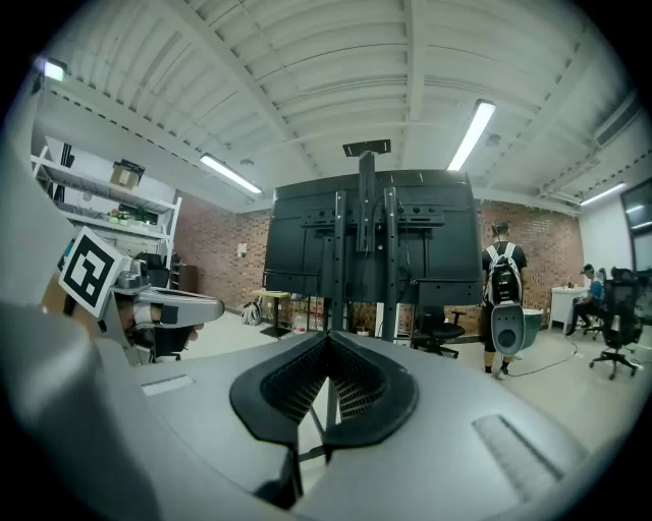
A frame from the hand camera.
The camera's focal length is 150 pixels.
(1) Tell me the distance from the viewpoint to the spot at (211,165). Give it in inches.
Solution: 63.8in
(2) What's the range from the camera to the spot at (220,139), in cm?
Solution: 162.1cm
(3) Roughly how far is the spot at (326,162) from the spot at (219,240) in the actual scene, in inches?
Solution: 130.4in
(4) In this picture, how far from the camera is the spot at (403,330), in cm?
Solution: 215.3cm
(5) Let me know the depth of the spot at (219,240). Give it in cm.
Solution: 357.5cm
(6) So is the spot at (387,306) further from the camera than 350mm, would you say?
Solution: yes
